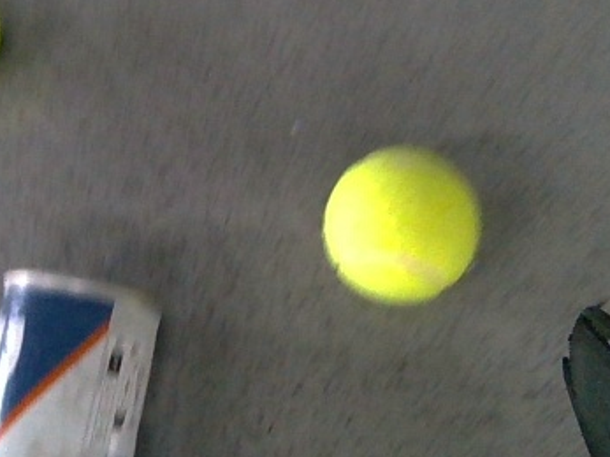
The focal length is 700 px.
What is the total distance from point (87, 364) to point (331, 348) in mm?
117

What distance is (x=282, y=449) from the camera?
33.3 centimetres

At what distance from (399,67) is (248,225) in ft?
0.400

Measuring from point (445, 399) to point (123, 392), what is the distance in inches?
5.64

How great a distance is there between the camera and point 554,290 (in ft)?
1.123

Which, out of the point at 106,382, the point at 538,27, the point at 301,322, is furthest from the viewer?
the point at 538,27

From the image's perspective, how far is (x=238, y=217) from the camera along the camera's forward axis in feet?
1.228

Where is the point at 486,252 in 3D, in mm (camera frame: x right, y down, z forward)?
(85, 11, 352)

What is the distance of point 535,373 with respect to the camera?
13.05 inches

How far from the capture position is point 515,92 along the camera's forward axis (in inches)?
14.89

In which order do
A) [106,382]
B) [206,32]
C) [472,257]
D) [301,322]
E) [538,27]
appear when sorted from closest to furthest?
[106,382], [472,257], [301,322], [538,27], [206,32]

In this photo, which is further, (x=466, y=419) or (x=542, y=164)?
(x=542, y=164)

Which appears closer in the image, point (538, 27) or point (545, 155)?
point (545, 155)

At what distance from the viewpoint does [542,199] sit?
357mm

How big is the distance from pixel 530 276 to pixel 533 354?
0.036 metres

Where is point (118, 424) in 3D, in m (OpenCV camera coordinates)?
(-0.080, 0.084, 0.299)

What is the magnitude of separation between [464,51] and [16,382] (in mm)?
282

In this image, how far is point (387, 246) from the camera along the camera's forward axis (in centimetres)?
30.0

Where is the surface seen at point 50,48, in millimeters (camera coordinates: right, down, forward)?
(-165, -117, 430)

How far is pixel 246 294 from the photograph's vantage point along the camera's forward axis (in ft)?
1.180

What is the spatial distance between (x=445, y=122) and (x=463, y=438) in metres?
0.156

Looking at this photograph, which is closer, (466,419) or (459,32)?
(466,419)

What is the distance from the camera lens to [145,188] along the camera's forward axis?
1.272 feet
